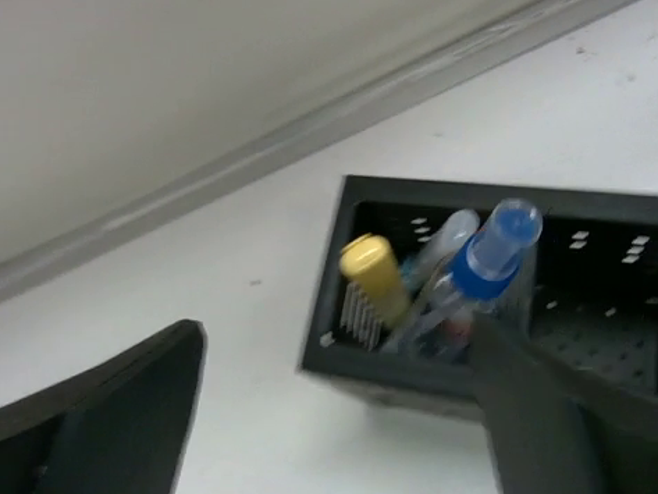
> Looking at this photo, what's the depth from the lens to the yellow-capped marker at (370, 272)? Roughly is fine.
It's roughly 0.26 m from the lens.
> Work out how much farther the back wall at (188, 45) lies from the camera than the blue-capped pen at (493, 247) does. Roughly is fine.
Looks like 0.18 m.
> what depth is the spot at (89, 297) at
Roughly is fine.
0.48 m from the camera.
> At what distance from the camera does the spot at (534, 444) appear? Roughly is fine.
Maybe 0.10 m.
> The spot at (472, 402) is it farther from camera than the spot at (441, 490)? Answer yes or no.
No
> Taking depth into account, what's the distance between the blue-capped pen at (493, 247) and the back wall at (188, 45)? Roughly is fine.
approx 0.28 m
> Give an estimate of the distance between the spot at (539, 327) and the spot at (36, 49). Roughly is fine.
Looks like 0.36 m.
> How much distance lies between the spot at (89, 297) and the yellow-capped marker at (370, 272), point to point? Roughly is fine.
Straight line: 0.32 m.
